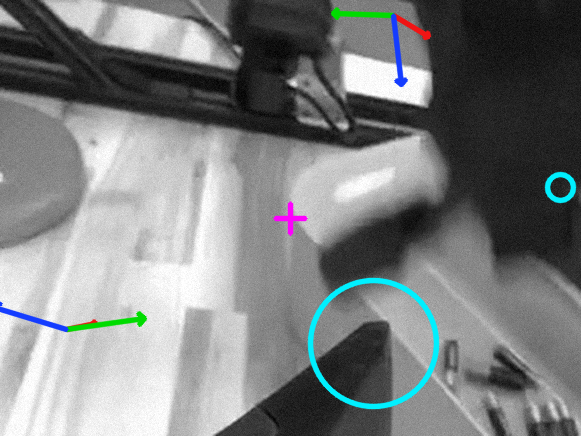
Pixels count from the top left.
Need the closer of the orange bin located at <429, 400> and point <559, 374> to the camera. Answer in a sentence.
Of the two, the orange bin located at <429, 400> and point <559, 374>, the one nearest the camera is the orange bin located at <429, 400>.
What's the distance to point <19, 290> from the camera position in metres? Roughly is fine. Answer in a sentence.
The distance from the camera to point <19, 290> is 0.49 metres.
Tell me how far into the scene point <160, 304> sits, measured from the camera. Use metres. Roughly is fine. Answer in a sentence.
From where the picture was taken, point <160, 304> is about 0.50 metres away.
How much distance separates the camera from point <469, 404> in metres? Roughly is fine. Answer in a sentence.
The estimated depth of point <469, 404> from the camera is 0.47 metres.
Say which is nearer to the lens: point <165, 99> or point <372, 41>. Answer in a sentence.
In the comparison between point <165, 99> and point <372, 41>, the closer to the camera is point <165, 99>.
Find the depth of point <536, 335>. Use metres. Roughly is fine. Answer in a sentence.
In camera coordinates, point <536, 335> has a depth of 0.50 metres.
